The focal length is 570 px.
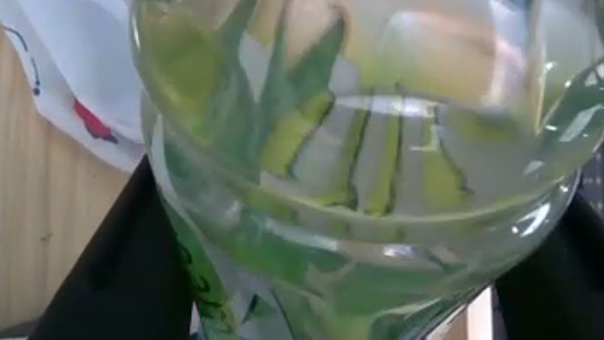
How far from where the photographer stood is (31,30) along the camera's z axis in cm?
19.4

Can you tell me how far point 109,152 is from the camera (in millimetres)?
251

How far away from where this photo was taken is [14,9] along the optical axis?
18.7cm

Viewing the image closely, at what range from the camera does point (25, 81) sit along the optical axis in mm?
215

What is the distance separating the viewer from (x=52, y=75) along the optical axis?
210mm

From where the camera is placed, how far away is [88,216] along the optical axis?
252 millimetres

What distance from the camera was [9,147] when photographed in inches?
8.18

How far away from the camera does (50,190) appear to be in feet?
0.75

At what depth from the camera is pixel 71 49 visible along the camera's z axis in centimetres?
20.5
